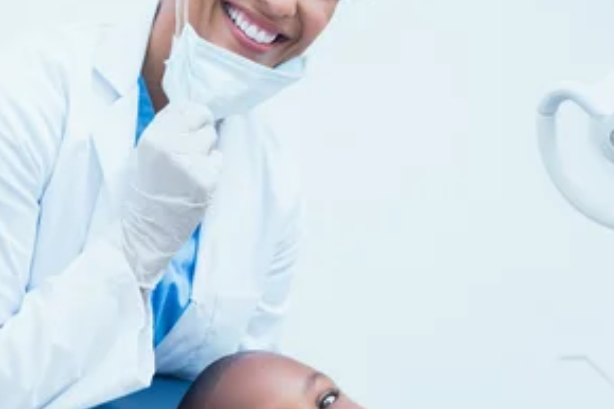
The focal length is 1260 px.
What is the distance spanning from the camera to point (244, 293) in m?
1.50

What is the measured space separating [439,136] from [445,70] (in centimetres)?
13

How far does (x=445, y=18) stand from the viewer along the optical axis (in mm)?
2532

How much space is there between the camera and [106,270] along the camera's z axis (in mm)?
1260

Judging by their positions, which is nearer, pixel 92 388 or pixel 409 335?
pixel 92 388

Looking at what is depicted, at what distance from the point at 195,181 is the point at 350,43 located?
45.8 inches

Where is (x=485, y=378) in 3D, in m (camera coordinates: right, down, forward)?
(0.37, 0.36, 2.56)

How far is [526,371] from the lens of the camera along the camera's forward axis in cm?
262

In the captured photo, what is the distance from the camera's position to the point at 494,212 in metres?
2.60

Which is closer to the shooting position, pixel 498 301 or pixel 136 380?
pixel 136 380

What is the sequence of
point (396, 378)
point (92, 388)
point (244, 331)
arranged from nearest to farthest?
point (92, 388) < point (244, 331) < point (396, 378)

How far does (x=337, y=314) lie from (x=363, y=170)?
28 centimetres

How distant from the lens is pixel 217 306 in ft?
4.82

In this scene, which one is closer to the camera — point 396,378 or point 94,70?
point 94,70

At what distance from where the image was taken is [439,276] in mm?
2504

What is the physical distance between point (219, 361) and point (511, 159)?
1352 millimetres

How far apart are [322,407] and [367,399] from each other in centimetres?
102

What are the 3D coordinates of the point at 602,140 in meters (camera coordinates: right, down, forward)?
(0.30, -0.06, 1.27)

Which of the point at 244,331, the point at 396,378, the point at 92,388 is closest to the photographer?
the point at 92,388

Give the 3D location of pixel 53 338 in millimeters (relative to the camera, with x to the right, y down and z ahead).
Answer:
(-242, 128, 1226)

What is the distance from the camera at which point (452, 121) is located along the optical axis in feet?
8.33

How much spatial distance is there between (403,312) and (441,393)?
19cm

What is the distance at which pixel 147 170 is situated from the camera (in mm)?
1272
